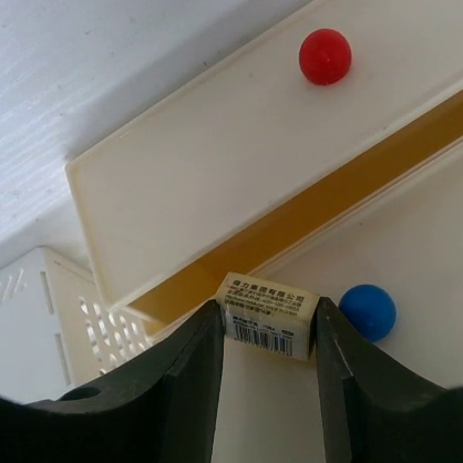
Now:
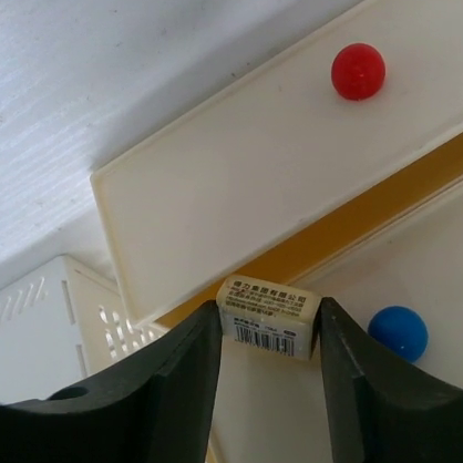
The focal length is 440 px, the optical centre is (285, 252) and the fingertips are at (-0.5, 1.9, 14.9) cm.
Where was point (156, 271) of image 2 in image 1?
[130, 256]
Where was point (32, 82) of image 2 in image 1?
[2, 70]
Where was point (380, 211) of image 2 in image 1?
[350, 193]
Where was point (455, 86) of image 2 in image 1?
[419, 69]
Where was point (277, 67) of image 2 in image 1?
[248, 54]
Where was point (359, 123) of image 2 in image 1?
[327, 107]
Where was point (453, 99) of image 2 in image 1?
[416, 81]
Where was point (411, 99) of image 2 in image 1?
[376, 82]
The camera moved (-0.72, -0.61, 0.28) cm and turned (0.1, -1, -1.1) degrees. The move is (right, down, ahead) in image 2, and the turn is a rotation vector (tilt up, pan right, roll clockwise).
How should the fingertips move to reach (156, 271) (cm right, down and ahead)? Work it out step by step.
Same point in image 1: (130, 256)
Lens distortion: small, but there's too little parallax to triangulate reliably
Depth by eye ≈ 14.9 cm
Right of the camera = (x − centre x) × depth ÷ focal length = (156 − 285) × 14.9 ÷ 440 = -4.4 cm
Down from the camera = (y − centre y) × depth ÷ focal length = (271 − 252) × 14.9 ÷ 440 = 0.6 cm
From the fingertips = (right, down, depth) − fingertips = (-4.4, 0.6, 14.9) − (-0.5, 1.9, 14.9) = (-3.9, -1.3, 0.0) cm
Would the fingertips close on that exact spot? maybe
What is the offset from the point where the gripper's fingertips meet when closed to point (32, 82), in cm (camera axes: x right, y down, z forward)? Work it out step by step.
Same point in image 1: (2, 70)
Lens distortion: small
Without the rotation = (2, 70) rotated by (-0.1, 1, 1.1) degrees = (16, 68)
Disparity in x = 16 − 32 = -16 px
Pixels from centre = 16 − 285 = -269 px
Depth = (focal length × move right − pixels from centre × move ahead) ÷ disparity = (440 × (-0.72) − (-269) × 0.28) ÷ (-16) = (-316.8 − (-75.32)) ÷ (-16) = -241.48 ÷ (-16) = 15.1 cm
Right of the camera = (x − centre x) × depth ÷ focal length = (32 − 285) × 15.1 ÷ 440 = -8.7 cm
Down from the camera = (y − centre y) × depth ÷ focal length = (82 − 252) × 15.1 ÷ 440 = -5.8 cm
From the fingertips = (right, down, depth) − fingertips = (-8.7, -5.8, 15.1) − (-0.5, 1.9, 14.9) = (-8.2, -7.7, 0.2) cm
Would the fingertips close on that exact spot? no
